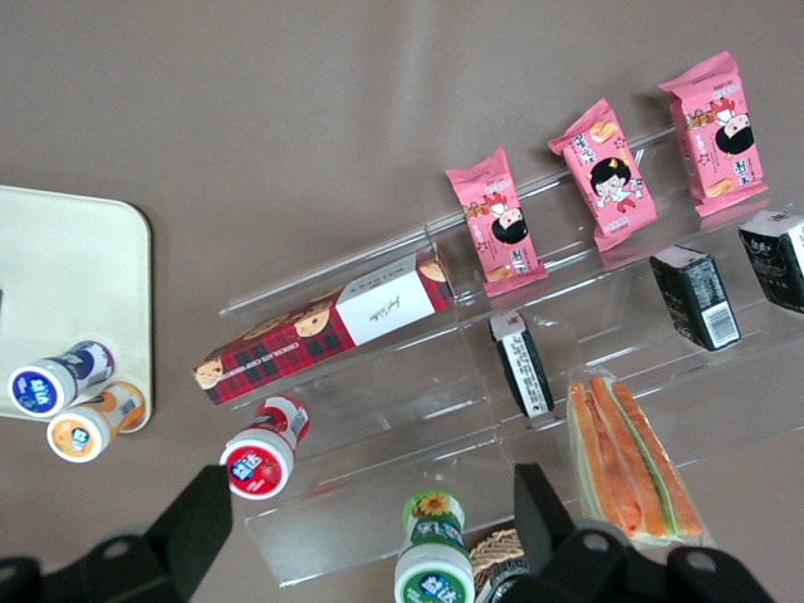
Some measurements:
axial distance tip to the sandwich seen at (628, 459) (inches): 5.9
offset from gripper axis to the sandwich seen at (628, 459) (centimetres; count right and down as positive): (15.2, 6.8)
